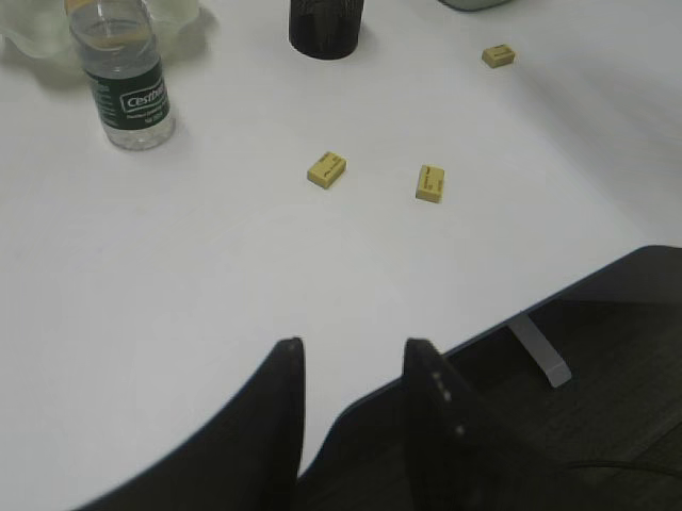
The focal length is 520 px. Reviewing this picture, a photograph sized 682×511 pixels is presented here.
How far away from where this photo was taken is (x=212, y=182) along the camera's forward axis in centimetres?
44.4

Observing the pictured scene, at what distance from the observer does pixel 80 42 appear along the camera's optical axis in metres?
0.380

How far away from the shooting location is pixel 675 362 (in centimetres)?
118.3

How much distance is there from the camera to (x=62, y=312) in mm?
358

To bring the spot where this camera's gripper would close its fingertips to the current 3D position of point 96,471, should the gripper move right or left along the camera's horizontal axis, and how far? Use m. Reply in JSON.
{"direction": "left", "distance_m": 0.143}

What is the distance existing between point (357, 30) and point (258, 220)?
0.271 meters

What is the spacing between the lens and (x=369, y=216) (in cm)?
44.2

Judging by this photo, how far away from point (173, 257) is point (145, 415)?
0.118 meters

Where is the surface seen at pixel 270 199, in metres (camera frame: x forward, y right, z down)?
(0.440, -0.060, -0.030)

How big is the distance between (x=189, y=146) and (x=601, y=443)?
3.283ft

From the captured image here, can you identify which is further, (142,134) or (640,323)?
(640,323)

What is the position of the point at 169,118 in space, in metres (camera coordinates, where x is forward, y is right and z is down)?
(0.460, -0.149, -0.102)

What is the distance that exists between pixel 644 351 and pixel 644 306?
0.126 metres

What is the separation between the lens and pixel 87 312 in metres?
0.360

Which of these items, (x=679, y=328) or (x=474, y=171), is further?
(x=679, y=328)

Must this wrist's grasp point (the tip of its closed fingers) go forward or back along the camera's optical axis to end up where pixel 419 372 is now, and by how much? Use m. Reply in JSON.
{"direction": "back", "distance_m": 0.020}

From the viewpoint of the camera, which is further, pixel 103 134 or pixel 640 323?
pixel 640 323

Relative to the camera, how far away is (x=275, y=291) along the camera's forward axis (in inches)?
15.25

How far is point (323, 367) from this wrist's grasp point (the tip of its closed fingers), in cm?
24.3

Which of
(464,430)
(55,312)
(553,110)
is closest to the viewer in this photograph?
(464,430)

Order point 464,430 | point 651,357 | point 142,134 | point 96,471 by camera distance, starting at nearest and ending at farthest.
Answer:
point 464,430, point 96,471, point 142,134, point 651,357

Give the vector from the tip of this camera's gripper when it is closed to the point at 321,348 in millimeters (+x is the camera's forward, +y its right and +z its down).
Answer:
(244, -16, 43)

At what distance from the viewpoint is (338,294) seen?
1.288 feet

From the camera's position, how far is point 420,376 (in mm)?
98

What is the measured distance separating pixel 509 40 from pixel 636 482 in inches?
34.55

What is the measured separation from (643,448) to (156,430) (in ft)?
3.498

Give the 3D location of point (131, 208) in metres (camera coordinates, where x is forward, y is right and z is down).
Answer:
(0.418, -0.166, -0.022)
